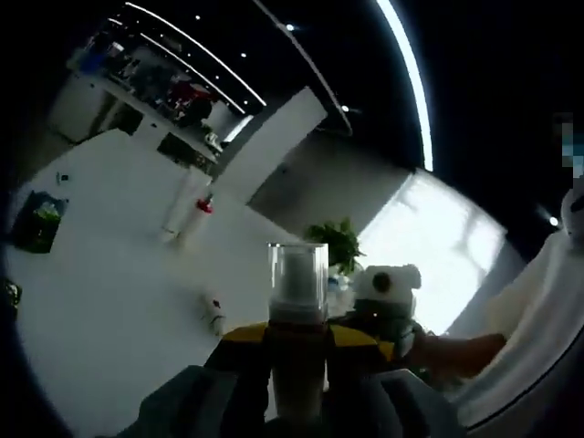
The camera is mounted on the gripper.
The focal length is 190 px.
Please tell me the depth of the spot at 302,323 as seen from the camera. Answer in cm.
9.7

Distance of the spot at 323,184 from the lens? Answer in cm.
308.0

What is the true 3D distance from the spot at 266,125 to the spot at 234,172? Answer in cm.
83.0

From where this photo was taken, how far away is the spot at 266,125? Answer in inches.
92.7

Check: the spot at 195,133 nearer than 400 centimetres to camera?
yes

